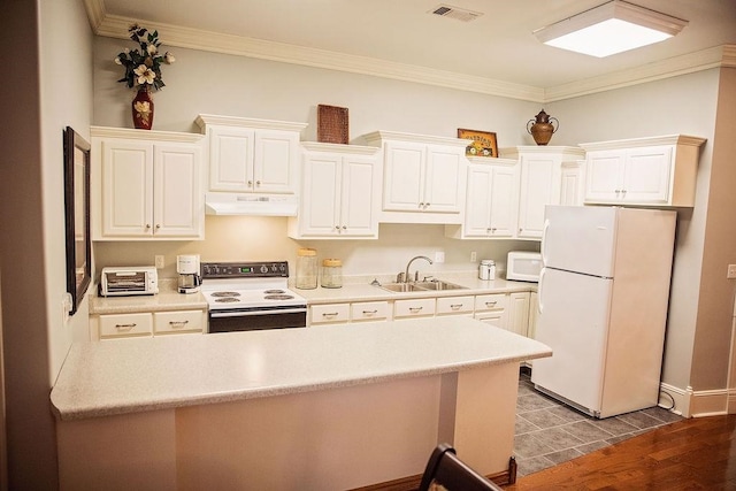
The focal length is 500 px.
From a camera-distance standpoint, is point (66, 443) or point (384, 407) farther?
point (384, 407)

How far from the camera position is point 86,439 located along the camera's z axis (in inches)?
69.4

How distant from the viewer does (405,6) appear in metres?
3.12

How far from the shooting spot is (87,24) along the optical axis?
10.6ft

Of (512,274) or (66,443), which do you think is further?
(512,274)

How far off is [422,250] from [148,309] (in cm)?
255

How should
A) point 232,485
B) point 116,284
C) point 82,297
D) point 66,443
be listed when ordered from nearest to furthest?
point 66,443, point 232,485, point 82,297, point 116,284

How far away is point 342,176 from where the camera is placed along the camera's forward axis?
13.3 feet

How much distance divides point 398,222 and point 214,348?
2.38 m

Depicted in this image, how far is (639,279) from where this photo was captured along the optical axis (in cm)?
387

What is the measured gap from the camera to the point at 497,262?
527cm

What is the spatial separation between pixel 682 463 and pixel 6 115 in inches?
159

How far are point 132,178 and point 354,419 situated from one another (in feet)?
7.47

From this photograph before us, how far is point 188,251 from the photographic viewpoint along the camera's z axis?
3941 millimetres

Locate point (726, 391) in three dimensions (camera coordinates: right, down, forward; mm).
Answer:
(2914, 1188, 4035)

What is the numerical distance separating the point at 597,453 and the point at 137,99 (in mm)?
3998

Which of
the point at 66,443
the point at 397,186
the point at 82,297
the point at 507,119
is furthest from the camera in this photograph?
the point at 507,119

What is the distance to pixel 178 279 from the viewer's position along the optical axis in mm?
3797

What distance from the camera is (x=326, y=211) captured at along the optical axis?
4.02 m

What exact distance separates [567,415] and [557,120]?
297cm

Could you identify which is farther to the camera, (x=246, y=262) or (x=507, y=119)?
(x=507, y=119)

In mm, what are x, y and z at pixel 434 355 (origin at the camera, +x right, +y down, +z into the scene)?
(306, 510, 2293)

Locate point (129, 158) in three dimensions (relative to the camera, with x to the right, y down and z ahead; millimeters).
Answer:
(-1639, -600, 3408)
